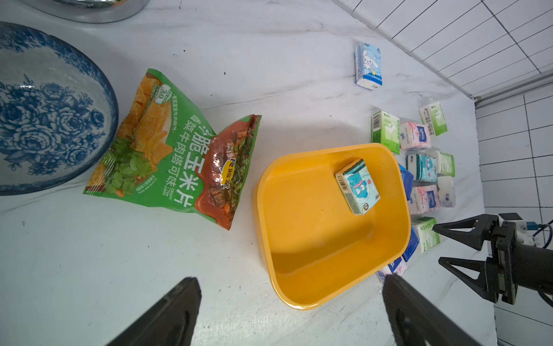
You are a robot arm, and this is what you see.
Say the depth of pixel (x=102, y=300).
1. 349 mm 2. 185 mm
2
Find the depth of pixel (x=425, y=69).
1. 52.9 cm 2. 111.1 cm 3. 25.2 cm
1
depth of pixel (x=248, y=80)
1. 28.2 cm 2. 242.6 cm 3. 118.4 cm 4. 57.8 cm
1
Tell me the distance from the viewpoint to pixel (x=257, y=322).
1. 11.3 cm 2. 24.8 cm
2
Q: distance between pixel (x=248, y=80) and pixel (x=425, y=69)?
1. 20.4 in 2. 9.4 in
1
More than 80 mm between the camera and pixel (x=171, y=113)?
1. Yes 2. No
1
